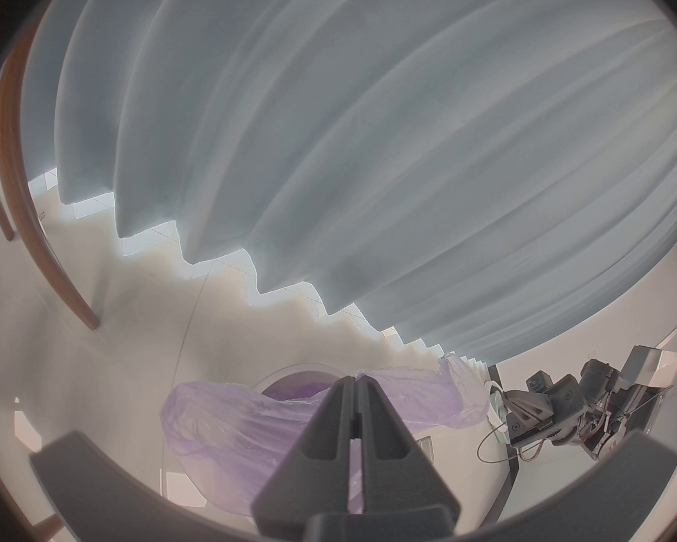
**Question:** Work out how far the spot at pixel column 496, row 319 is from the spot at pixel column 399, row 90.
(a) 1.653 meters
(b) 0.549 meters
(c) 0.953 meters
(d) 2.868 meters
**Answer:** (c)

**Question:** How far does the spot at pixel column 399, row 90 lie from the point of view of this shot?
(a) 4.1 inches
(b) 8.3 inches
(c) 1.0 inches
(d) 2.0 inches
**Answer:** (b)

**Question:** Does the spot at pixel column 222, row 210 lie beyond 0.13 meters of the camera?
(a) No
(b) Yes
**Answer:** (b)

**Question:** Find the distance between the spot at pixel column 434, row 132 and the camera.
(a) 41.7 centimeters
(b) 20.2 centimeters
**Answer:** (b)

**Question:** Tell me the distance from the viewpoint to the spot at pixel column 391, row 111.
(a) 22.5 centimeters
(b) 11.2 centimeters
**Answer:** (a)

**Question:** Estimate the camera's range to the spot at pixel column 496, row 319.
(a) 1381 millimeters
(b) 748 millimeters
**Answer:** (b)

